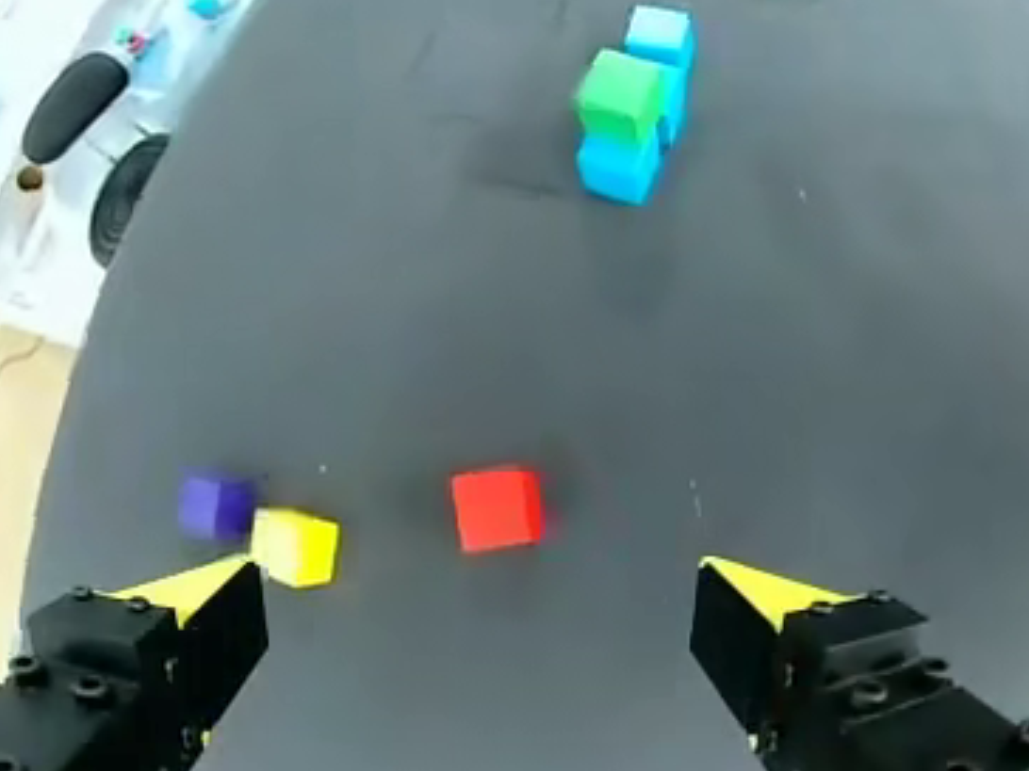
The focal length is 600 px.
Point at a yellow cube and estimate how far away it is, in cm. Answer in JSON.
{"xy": [295, 546], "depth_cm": 26.7}
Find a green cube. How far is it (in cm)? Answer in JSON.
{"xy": [623, 88], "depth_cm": 23.1}
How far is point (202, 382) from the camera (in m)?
0.348
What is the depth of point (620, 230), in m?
0.280
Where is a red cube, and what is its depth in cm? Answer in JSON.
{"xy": [496, 498], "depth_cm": 24.0}
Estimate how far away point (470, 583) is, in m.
0.264
